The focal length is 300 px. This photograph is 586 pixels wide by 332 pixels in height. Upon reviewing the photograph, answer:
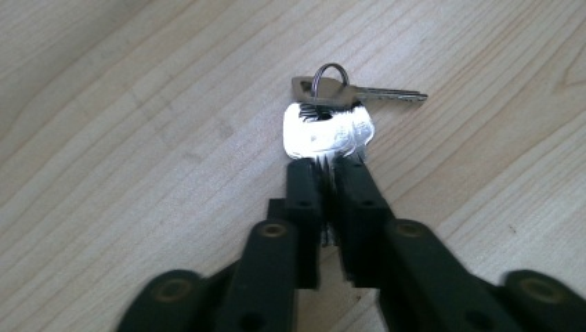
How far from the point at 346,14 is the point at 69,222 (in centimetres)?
13.2

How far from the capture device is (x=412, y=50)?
117mm

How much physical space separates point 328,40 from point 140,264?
0.11 meters

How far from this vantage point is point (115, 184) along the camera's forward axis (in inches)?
4.40

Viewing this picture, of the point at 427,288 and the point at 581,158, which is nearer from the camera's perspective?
the point at 427,288

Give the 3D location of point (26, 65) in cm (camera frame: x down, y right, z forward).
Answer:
(-3.8, -10.2, 11.4)

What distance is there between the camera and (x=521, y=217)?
0.370ft

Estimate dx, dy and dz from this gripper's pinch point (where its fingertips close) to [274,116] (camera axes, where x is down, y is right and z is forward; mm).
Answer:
(-25, -17, 2)

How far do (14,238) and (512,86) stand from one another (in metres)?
0.20

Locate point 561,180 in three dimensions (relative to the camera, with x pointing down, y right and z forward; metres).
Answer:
(0.006, 0.104, 0.114)

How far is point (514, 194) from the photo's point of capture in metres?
0.11

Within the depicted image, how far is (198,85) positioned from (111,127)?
0.04 m

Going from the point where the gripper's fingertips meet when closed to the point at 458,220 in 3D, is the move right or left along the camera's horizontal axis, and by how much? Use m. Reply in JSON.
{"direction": "right", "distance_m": 0.052}

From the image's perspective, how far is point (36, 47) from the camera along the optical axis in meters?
0.12

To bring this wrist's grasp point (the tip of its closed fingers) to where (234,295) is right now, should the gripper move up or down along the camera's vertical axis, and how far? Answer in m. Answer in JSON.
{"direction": "down", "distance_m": 0.016}

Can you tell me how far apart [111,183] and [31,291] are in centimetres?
4.8

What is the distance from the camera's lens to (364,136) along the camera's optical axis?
9.4 centimetres

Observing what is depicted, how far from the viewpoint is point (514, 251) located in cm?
11.2

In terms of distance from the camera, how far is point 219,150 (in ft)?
0.37

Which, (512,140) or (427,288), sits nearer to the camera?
(427,288)

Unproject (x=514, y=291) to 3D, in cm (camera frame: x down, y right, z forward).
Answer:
(2.3, 4.1, 5.4)

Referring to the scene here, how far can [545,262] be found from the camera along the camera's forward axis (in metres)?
0.11

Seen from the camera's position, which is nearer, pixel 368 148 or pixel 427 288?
pixel 427 288

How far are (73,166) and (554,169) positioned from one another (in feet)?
0.60

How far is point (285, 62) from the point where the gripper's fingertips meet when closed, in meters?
0.05
